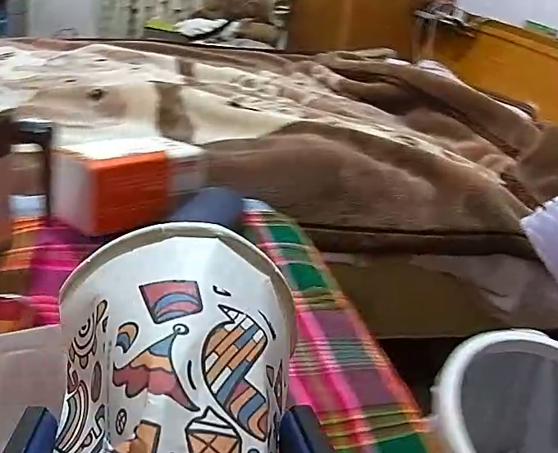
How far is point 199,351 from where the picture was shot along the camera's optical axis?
9.2 cm

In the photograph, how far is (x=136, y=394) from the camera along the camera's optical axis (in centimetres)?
8.4

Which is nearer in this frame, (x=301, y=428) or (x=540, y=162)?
(x=301, y=428)

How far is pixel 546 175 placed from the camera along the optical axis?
976 millimetres

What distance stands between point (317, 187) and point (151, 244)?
2.117 feet

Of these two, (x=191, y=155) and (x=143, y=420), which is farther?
(x=191, y=155)

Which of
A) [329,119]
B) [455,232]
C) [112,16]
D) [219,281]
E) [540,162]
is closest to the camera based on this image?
[219,281]

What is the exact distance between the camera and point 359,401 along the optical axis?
32.0cm

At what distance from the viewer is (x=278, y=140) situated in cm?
84.1

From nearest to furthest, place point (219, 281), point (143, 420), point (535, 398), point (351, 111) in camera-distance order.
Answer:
point (143, 420) < point (219, 281) < point (535, 398) < point (351, 111)

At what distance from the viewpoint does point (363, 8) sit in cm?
205.5

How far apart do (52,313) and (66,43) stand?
1.70 m

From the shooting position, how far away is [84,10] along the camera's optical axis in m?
2.45

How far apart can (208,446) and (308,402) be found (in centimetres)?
24.4

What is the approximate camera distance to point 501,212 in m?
0.78

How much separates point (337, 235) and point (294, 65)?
51.87 inches

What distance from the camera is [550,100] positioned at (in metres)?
1.50

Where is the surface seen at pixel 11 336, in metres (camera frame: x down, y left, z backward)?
(0.047, 0.116, -0.195)

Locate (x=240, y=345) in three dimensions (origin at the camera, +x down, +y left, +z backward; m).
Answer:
(0.023, 0.007, -0.098)

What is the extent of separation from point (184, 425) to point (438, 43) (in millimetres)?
2254

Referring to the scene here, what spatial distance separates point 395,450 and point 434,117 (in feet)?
3.93

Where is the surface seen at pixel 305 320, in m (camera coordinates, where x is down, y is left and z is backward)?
(0.072, -0.021, -0.387)

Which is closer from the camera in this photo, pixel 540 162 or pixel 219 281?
pixel 219 281
